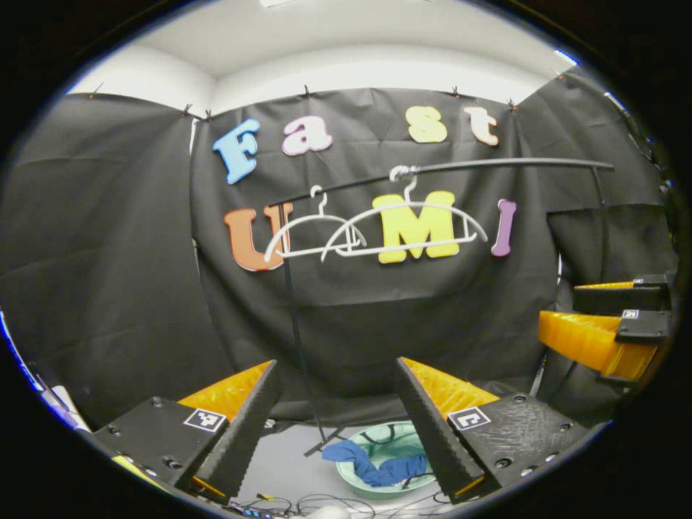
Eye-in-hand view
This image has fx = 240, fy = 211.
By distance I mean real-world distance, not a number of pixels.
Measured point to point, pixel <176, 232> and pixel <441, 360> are 1338 millimetres apart.
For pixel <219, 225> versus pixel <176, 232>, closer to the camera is pixel <176, 232>.
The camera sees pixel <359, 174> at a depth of 871 millimetres.
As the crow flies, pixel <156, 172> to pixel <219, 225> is 397 millimetres.
